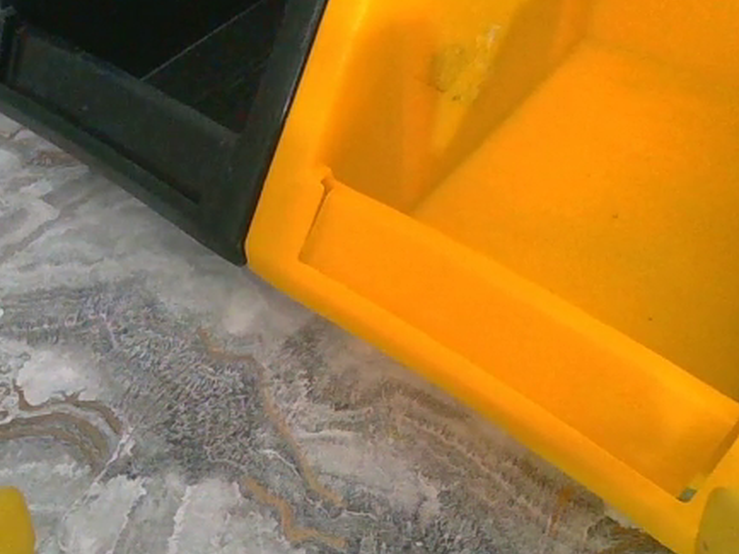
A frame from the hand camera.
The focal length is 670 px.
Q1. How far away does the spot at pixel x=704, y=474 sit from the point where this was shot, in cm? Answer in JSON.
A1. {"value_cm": 11.3}

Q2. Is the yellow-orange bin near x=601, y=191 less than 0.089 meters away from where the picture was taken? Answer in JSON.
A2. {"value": false}

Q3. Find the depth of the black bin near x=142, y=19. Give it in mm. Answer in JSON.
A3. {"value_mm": 236}

